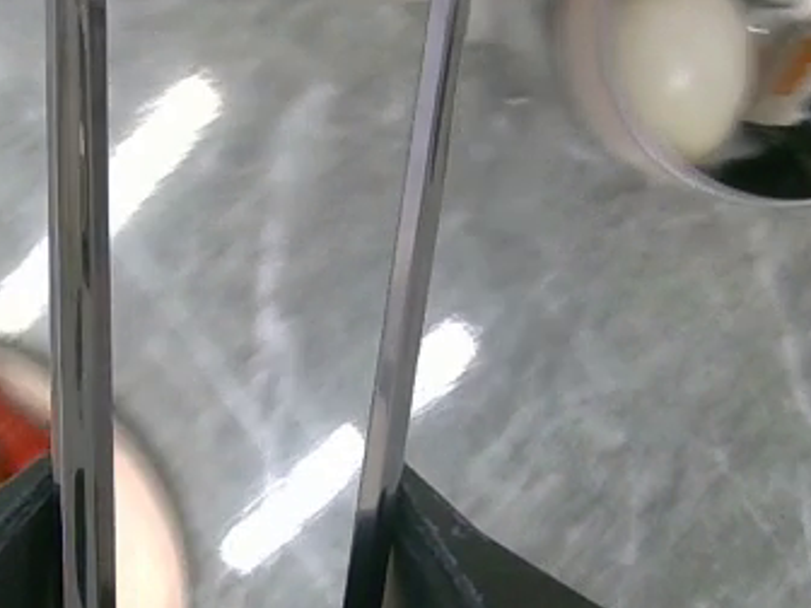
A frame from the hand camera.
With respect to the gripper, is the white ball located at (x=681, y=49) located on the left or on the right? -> right
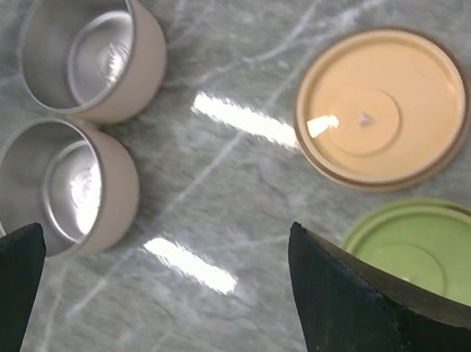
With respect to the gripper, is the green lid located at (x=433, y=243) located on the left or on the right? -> right
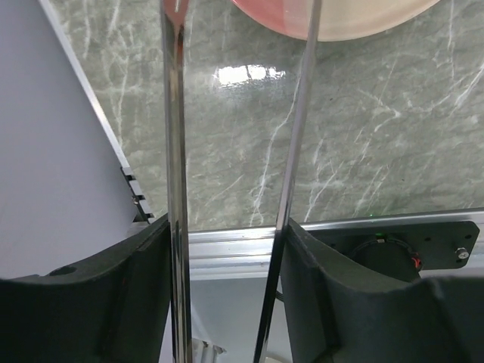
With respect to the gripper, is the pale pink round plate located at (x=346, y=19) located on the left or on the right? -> right
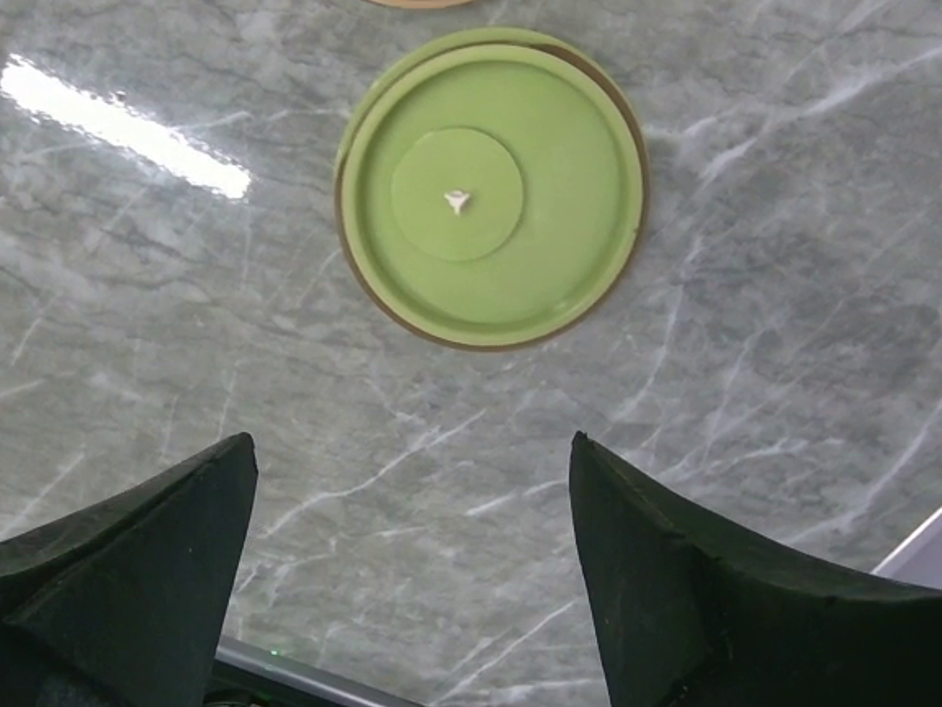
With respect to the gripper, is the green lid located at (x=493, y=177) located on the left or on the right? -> right
